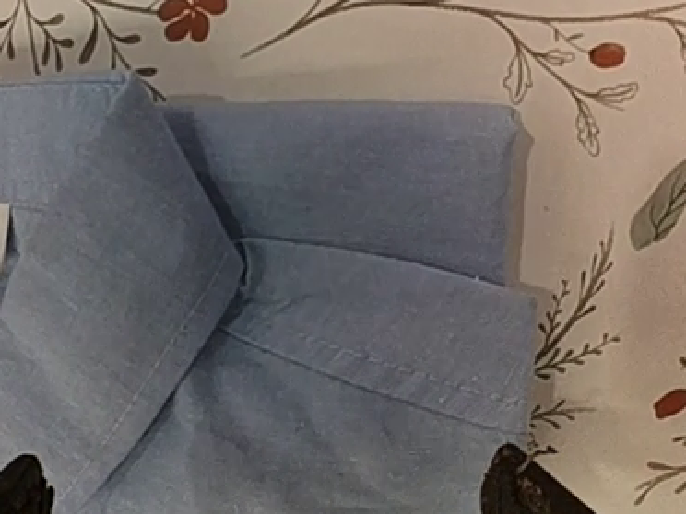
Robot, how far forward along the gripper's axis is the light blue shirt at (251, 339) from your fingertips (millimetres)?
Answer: 38 mm
